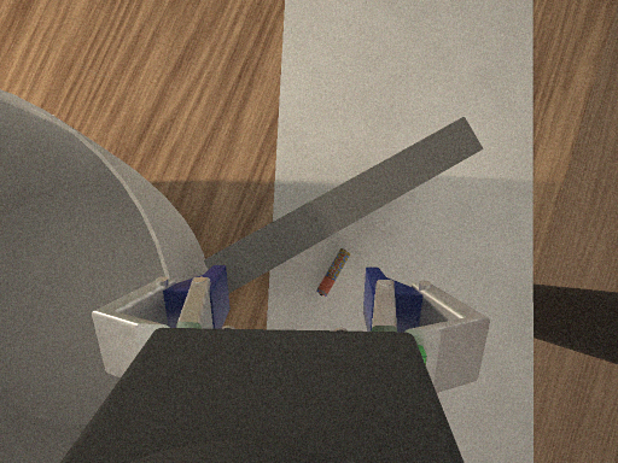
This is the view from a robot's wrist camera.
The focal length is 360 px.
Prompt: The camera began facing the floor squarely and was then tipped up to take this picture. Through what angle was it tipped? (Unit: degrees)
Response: 6

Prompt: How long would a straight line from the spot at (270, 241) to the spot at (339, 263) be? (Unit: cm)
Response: 14

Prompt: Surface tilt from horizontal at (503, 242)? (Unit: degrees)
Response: 0

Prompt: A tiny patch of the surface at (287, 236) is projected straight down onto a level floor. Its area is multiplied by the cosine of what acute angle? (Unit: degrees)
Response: 0

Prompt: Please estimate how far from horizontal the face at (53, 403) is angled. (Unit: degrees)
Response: 0

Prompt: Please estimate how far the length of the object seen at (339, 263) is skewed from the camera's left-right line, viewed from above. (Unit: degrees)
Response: 59

